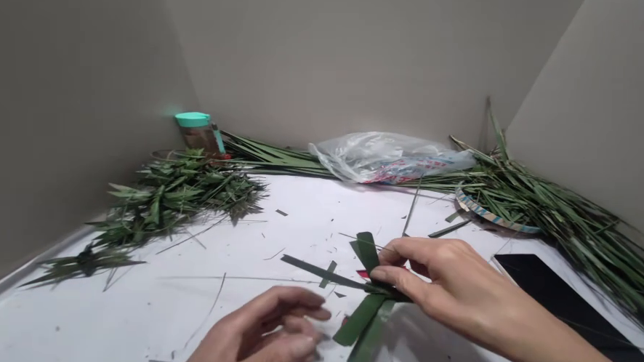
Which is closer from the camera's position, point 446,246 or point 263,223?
point 446,246

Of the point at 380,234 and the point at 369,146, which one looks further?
the point at 369,146

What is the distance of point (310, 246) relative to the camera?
384 mm

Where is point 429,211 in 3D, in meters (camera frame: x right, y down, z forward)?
(0.219, 0.081, 0.453)

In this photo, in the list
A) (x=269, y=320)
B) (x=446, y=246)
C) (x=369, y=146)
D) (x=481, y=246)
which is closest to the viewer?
(x=446, y=246)

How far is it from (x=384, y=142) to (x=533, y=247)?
36.0 cm

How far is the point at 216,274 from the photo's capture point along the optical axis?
1.133 feet

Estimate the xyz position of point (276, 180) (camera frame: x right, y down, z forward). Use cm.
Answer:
(-10.6, -0.4, 56.7)

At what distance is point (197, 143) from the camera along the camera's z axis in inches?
22.20

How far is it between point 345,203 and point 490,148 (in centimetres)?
45.1

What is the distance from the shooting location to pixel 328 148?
531 mm

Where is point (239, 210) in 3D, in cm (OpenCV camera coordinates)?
(-14.8, 6.8, 45.0)

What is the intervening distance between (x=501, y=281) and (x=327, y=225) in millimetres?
299

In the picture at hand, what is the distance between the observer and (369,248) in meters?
0.21

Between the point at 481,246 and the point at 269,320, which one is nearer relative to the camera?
the point at 269,320

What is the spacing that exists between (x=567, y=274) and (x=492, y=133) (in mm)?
425

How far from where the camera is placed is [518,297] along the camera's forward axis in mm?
140

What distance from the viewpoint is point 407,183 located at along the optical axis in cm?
52.0

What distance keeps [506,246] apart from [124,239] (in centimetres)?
61.0

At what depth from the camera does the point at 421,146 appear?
0.55 meters

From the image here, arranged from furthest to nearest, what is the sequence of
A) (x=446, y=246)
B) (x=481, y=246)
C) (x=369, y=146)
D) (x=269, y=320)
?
(x=369, y=146)
(x=481, y=246)
(x=269, y=320)
(x=446, y=246)

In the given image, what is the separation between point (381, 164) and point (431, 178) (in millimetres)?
132

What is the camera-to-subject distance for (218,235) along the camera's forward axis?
412 mm
